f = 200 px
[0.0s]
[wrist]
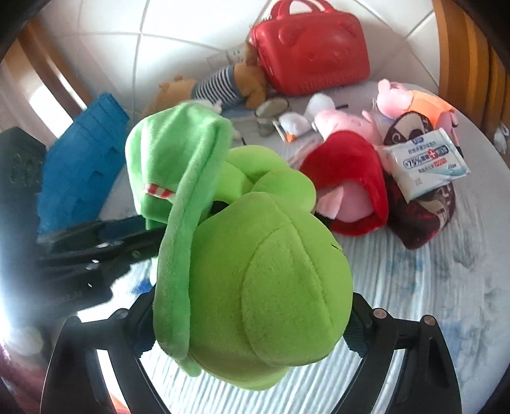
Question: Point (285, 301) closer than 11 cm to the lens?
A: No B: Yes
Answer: B

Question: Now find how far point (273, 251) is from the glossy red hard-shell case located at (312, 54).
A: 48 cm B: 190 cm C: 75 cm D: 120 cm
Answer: A

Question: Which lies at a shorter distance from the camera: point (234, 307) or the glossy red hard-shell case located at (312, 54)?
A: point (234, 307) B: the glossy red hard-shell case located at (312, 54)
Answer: A

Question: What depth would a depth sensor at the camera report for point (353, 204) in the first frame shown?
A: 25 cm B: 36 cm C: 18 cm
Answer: C

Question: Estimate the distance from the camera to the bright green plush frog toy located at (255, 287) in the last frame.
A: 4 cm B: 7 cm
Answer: B

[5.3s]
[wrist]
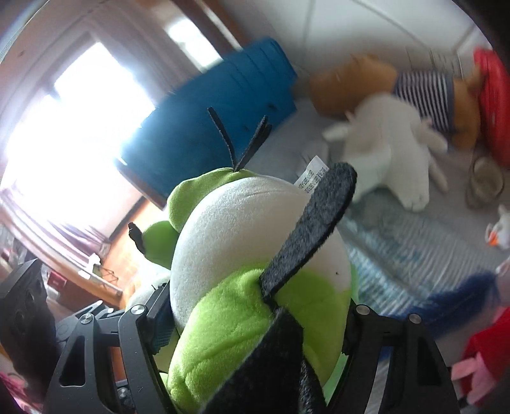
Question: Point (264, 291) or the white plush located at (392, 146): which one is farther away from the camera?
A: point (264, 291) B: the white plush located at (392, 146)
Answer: B

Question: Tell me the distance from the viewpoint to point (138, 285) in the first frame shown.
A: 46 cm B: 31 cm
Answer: B

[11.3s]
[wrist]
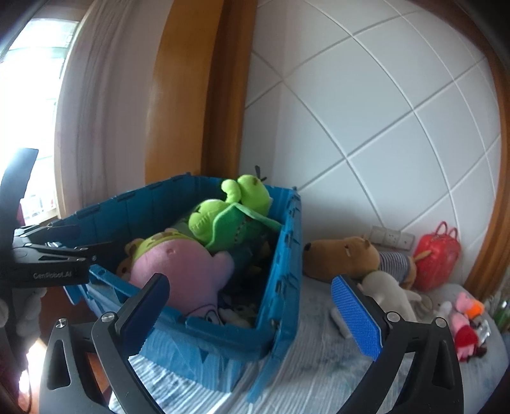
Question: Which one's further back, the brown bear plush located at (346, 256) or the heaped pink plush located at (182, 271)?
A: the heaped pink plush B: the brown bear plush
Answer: B

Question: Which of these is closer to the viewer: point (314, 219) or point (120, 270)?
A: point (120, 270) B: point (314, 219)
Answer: A

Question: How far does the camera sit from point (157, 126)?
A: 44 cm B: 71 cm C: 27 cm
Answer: B

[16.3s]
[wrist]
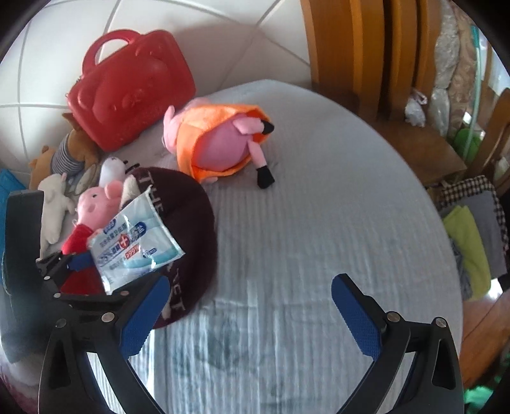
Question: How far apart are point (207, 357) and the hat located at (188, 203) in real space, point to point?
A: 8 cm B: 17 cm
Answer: B

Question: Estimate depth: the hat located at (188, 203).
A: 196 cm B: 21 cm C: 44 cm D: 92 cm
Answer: B

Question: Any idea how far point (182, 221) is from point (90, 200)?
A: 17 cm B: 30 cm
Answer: A

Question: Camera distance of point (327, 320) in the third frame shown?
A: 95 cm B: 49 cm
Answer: B

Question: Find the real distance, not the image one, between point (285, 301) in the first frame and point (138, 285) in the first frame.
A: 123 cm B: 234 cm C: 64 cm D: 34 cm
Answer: D

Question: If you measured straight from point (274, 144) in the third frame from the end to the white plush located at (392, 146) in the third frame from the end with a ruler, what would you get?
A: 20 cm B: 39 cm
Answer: B

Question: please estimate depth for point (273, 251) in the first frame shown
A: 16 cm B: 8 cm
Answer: B

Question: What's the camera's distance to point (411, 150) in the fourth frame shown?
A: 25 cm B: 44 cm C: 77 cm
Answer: B

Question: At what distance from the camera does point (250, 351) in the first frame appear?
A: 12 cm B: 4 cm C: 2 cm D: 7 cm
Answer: D

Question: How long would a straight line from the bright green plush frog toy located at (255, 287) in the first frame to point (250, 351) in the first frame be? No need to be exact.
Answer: 3 cm

